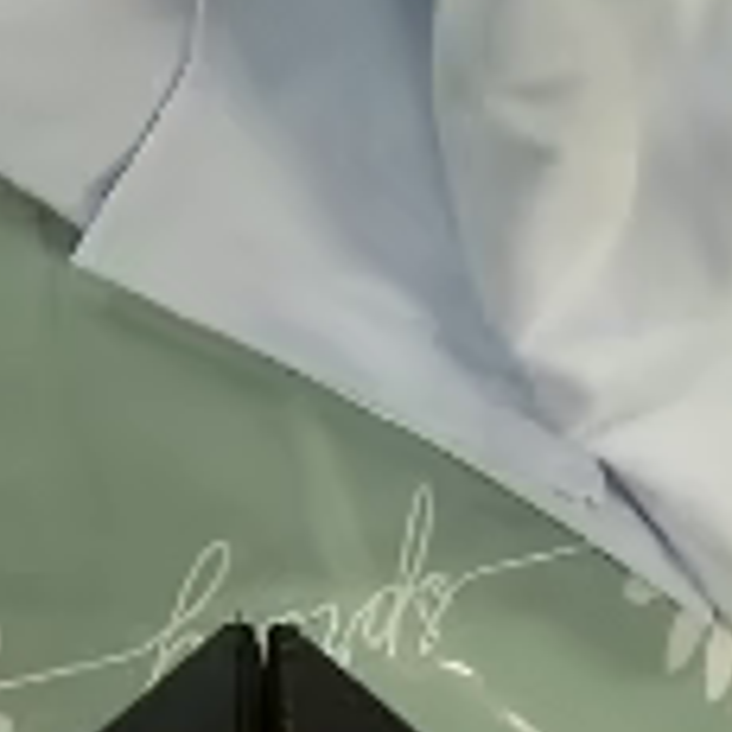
Prompt: Judging from the image, how far is the spot at pixel (225, 143) from the spot at pixel (206, 270)? I need it in centimeters.
Response: 3.2

Prompt: I want to know how far the spot at pixel (340, 321) is from the camera. I need it in centimeters.
Response: 39.3

Prompt: camera to the spot at pixel (213, 181) distance pls
I need it in centimeters.
Response: 37.3

Prompt: Give me the depth of the spot at pixel (168, 245). I need it in centimeters.
Response: 36.5

Prompt: I'd like the distance from the camera to the spot at pixel (206, 270). I need it in centimeters.
Response: 37.1

Prompt: Can you tell if the spot at pixel (225, 143) is more than 15 cm away from the camera? Return a boolean.
Response: True

Prompt: distance from the spot at pixel (92, 652) to the spot at pixel (143, 385)? I need it in centimeters.
Response: 6.3

Prompt: depth from camera for the spot at pixel (143, 385)
I need it in centimeters.
Response: 35.8

